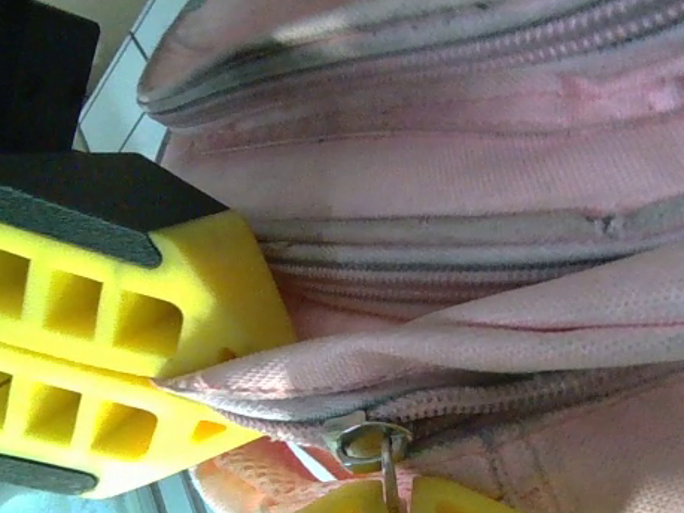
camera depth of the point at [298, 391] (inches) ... 3.7
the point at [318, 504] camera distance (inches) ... 3.1
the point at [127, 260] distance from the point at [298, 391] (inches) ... 1.4
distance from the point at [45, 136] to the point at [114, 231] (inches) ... 2.4
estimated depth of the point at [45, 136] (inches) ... 5.5
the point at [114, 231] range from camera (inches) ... 3.7
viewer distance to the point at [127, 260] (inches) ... 3.8
